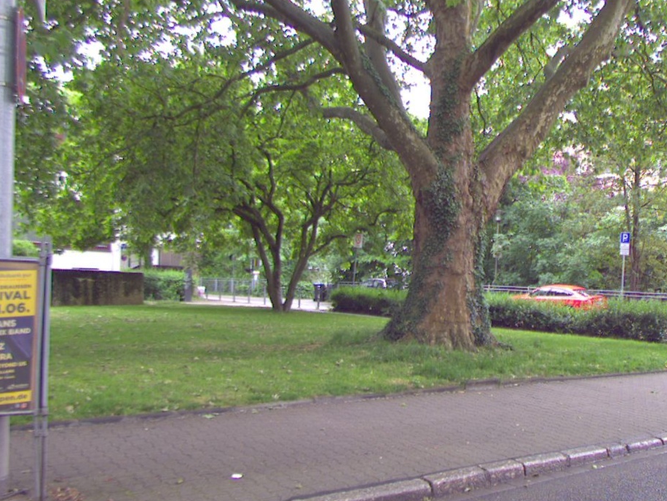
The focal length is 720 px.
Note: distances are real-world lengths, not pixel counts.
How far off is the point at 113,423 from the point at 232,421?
1.10m

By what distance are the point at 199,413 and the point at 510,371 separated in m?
4.87

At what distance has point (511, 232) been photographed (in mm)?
36722

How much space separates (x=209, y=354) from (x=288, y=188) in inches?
819

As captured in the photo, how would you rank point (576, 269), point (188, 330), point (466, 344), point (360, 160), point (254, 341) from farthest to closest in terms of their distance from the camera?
point (576, 269), point (360, 160), point (188, 330), point (254, 341), point (466, 344)

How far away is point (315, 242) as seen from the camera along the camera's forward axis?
3173cm

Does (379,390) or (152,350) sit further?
(152,350)

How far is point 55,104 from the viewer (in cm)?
713

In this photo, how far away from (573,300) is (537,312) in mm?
5583

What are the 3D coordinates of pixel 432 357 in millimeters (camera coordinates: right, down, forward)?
(1503, 1568, 10826)

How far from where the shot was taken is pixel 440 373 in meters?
9.84

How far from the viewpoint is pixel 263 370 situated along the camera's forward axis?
31.7 ft

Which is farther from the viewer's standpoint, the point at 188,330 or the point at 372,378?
the point at 188,330

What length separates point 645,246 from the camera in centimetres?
3111

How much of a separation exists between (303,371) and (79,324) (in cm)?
810

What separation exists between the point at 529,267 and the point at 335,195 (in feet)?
35.6

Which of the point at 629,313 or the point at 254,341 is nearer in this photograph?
the point at 254,341

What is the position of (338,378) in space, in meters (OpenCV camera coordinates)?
(0.07, 1.59, 9.29)

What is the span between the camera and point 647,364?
12.1m

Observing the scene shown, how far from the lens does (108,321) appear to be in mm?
17089

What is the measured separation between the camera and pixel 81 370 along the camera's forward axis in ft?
31.3

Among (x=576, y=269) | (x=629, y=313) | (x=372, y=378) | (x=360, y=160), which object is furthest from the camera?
(x=576, y=269)

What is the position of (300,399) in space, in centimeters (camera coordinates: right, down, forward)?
(-37, 164, 833)
